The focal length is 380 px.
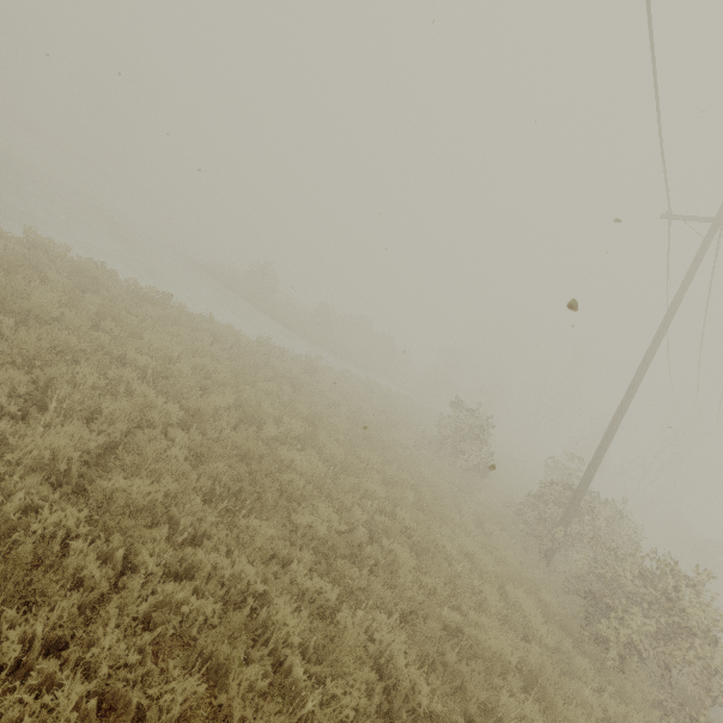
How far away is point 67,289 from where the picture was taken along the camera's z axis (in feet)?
27.9

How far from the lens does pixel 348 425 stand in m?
12.5

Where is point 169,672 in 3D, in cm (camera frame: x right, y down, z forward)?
(-179, 290, 353)

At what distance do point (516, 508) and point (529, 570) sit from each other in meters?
4.07

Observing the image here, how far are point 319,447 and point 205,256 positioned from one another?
30.9 meters

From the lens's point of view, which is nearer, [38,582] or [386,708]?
[38,582]

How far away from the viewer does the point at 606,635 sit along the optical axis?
7.82 metres

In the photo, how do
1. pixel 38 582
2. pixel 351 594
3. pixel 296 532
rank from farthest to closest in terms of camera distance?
pixel 296 532 → pixel 351 594 → pixel 38 582

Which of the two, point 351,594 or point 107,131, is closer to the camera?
point 351,594

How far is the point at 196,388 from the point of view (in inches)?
335

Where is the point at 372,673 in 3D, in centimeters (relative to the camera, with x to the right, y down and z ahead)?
(12, 343, 418)

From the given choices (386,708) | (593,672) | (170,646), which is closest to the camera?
(170,646)

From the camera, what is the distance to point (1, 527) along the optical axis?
3715 millimetres

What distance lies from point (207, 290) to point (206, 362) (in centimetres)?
1399

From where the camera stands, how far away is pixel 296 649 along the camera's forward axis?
4.33 meters

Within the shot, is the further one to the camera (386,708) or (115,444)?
(115,444)

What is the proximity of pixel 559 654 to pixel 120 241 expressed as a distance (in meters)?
24.2

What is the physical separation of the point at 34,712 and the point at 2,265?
8914mm

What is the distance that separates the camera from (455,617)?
653cm

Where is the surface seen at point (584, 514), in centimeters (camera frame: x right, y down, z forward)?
(776, 532, 1341)
